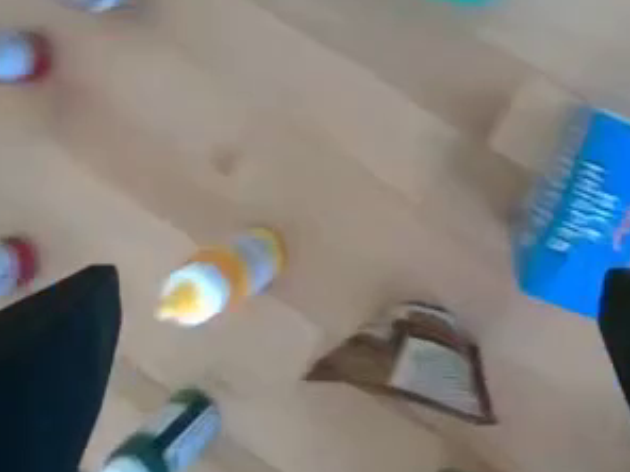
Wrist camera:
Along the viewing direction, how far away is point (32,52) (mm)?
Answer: Roughly 410 mm.
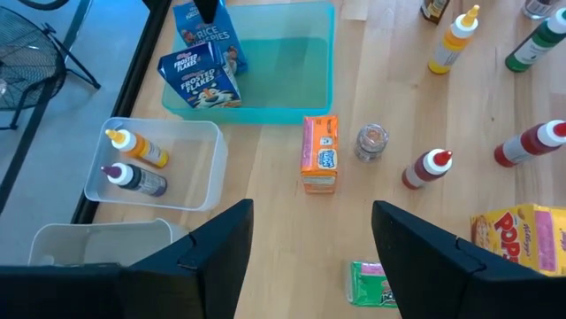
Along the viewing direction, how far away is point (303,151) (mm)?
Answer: Roughly 318 mm.
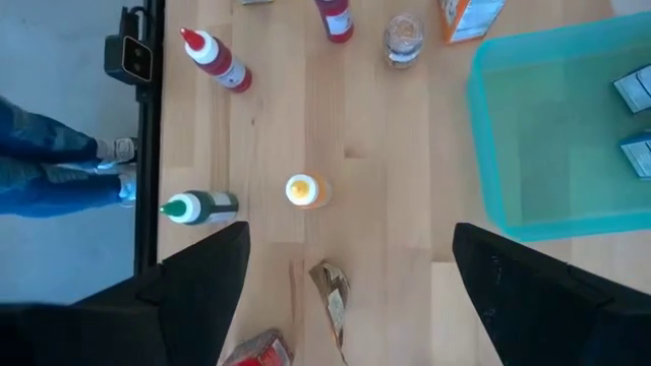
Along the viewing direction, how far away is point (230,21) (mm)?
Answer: Roughly 413 mm.
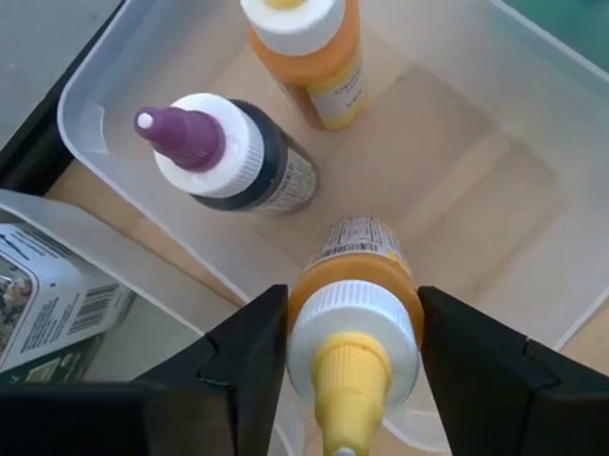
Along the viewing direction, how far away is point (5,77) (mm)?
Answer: Roughly 230 mm.
